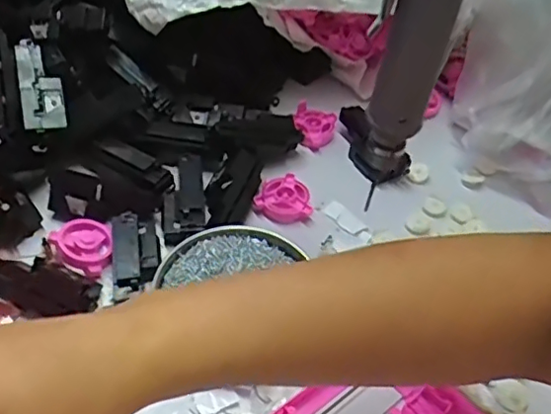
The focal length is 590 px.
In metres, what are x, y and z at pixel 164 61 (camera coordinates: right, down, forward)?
(-0.122, -0.160, 0.654)

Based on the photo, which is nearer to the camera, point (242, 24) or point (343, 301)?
point (343, 301)

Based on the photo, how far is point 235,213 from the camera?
0.561 metres

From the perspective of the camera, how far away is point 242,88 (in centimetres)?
65.5

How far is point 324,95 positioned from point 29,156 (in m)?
0.350

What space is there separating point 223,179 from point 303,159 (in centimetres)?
10.8

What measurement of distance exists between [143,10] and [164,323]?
407 mm

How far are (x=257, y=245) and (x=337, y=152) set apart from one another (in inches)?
7.26

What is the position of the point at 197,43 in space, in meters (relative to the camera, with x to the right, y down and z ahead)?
(-0.084, -0.176, 0.640)

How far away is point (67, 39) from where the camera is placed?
0.591m

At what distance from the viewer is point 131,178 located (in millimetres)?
572

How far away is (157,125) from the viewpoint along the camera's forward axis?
611 mm

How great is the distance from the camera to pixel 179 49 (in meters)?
0.647

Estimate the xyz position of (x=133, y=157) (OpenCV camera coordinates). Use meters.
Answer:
(-0.136, -0.047, 0.570)

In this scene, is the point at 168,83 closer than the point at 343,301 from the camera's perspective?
No

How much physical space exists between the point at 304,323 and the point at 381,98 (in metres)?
0.155

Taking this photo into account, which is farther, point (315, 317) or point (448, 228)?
point (448, 228)

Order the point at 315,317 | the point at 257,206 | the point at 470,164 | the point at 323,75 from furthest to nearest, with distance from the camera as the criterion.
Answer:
the point at 323,75 → the point at 470,164 → the point at 257,206 → the point at 315,317

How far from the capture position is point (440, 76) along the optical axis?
0.743 meters

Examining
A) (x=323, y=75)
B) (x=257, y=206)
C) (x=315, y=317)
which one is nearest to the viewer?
(x=315, y=317)

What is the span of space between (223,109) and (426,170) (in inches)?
8.91

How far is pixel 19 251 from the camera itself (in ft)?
1.745

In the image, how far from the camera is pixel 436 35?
31.7 centimetres
